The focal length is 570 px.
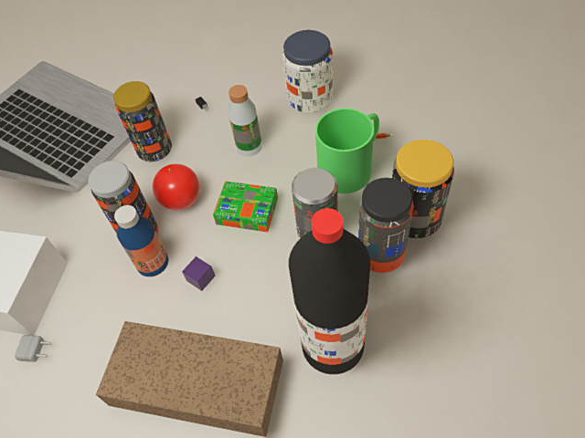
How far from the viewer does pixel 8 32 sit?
49.88 inches

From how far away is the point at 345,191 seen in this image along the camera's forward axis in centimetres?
94.1

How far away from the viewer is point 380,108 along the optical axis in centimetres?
105.0

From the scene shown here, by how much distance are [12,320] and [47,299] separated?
7.2cm

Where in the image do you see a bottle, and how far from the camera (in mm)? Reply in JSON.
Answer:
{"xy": [141, 242], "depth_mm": 808}

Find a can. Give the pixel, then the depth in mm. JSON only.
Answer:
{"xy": [313, 196], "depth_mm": 797}

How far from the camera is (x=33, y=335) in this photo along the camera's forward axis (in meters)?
0.83

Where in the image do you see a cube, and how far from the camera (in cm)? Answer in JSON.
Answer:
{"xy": [198, 273], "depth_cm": 84.5}

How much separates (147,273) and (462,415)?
494 mm

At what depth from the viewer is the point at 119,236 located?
31.86 inches

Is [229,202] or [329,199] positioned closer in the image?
[329,199]

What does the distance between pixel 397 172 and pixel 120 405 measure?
1.616ft

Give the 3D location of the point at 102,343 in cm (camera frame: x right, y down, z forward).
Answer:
(-27.6, 18.2, 82.8)

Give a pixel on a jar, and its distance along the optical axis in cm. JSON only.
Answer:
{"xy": [425, 182], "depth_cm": 77.0}

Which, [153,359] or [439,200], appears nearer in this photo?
[153,359]

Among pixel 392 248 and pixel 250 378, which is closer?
pixel 250 378

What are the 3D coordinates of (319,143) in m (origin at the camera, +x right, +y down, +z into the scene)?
(0.042, -0.117, 0.879)

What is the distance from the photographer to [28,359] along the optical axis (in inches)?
31.86

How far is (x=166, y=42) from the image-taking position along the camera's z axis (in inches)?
47.45

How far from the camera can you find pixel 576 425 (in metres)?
0.71

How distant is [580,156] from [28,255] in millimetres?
891
